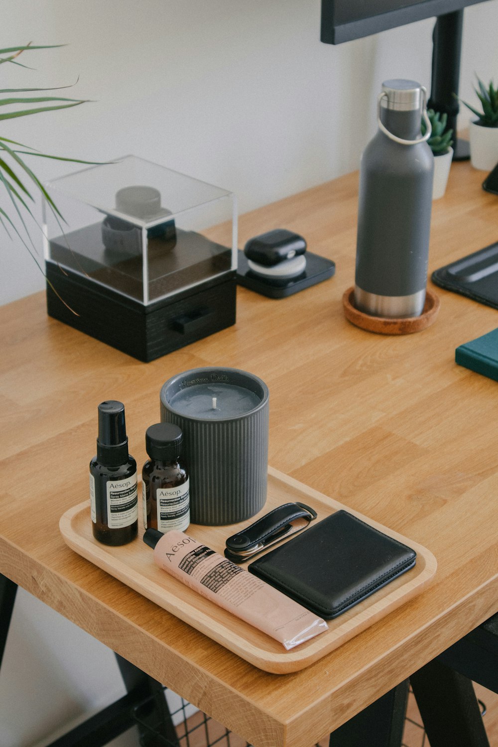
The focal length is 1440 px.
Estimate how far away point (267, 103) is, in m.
1.726
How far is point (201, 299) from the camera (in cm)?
136.9
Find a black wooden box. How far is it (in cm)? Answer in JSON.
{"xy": [140, 256], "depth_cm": 130.5}
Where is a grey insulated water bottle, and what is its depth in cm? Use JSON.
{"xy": [395, 207], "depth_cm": 133.6}
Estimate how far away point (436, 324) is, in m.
1.426
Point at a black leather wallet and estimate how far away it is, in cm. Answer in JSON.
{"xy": [334, 564], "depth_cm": 103.0}
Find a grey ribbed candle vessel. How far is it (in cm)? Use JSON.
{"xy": [222, 440], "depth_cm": 104.8}
